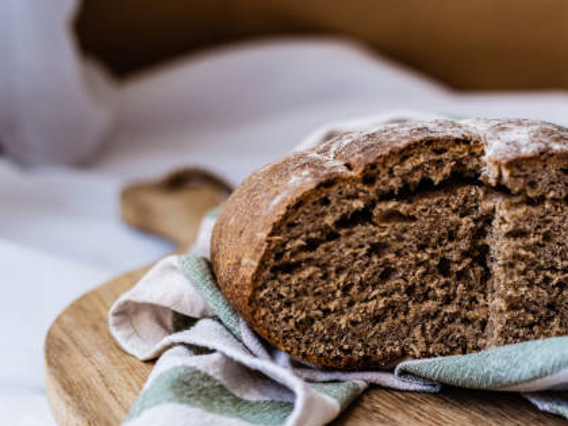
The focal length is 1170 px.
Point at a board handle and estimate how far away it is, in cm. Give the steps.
Pixel: (173, 203)
Opposite edges: (121, 217), (231, 188)
Size in the image = √((231 - 121)² + (217 - 188)²) = 114 px
Physical size ≈ 6.4 cm
Distance = focal length · physical size / size in the image = 1170 · 6.4 / 114 = 65.7 cm
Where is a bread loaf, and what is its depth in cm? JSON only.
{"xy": [451, 242], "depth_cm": 43.9}
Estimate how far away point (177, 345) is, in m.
0.434
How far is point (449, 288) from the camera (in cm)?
44.5
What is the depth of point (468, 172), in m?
0.436
